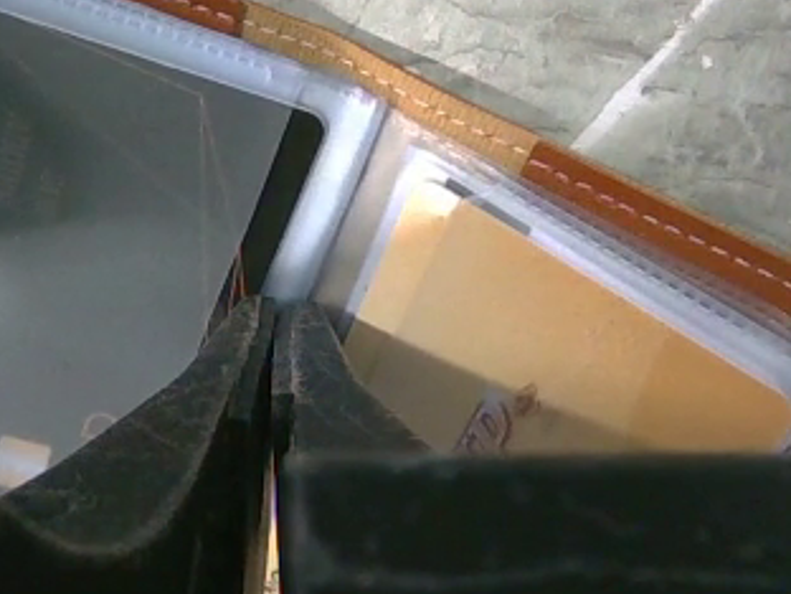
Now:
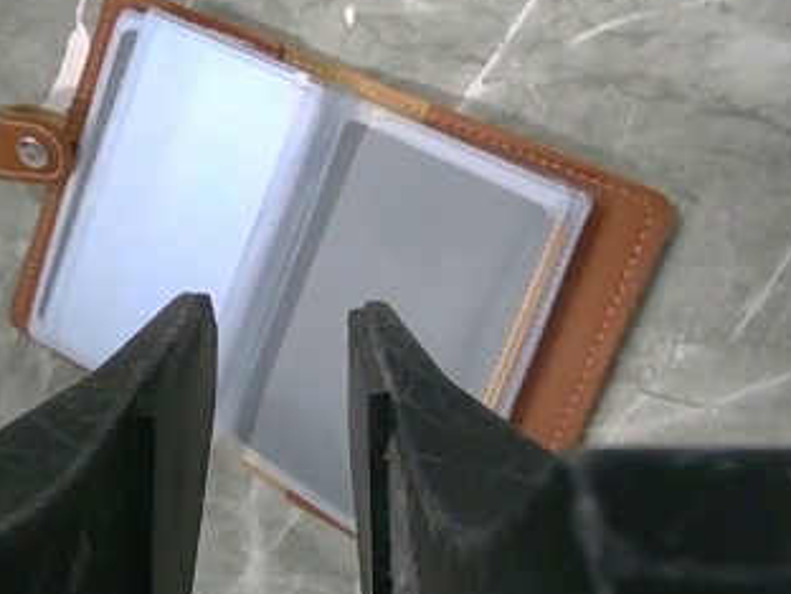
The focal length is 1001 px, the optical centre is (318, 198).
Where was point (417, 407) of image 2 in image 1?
on the gripper
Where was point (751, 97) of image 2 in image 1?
out of view
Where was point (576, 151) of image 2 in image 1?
out of view
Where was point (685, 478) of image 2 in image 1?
on the gripper
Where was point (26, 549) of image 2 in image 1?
on the gripper
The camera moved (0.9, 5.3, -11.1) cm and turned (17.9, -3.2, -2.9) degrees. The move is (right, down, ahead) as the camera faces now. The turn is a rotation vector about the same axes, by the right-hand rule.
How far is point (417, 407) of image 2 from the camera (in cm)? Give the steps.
Same point in image 1: it moves with the camera, so can't triangulate
Estimated depth ~ 9.8 cm
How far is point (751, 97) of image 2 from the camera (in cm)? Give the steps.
Same point in image 1: out of view, so can't triangulate
Estimated depth ~ 20.3 cm
